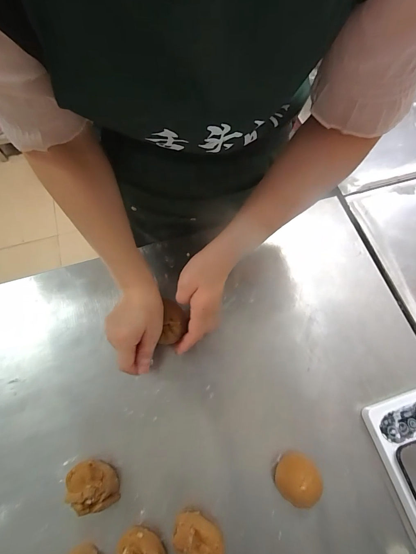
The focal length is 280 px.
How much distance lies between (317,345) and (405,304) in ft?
0.511

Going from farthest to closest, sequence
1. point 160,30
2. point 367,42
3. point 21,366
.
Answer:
1. point 21,366
2. point 367,42
3. point 160,30

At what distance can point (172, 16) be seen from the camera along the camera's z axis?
0.578 feet

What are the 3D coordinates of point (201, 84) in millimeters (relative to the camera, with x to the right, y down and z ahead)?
(-5, -147, 215)

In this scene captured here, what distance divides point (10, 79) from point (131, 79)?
0.327ft

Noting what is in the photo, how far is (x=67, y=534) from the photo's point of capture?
0.334 m

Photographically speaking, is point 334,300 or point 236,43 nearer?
point 236,43

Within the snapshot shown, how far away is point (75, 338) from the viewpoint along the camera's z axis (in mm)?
418

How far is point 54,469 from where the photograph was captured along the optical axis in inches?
14.12

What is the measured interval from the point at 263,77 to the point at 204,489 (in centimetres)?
43.8

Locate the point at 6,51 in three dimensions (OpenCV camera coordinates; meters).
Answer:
(-0.149, -0.167, 0.209)

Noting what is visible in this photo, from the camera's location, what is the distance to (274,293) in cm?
44.6

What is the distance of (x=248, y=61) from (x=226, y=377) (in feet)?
1.187

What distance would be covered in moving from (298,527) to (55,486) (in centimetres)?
30.1

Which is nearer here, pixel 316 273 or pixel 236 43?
pixel 236 43

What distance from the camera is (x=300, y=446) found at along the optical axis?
1.231ft

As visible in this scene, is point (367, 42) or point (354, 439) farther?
point (354, 439)

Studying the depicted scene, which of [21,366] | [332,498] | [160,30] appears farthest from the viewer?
[21,366]

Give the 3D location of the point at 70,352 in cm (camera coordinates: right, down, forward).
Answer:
(-19.9, 11.0, 41.0)

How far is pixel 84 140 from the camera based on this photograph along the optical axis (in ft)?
1.106

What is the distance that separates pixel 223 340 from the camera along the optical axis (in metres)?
0.423

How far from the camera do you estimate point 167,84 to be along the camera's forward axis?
21.4 cm

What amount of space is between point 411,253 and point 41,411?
60.8cm
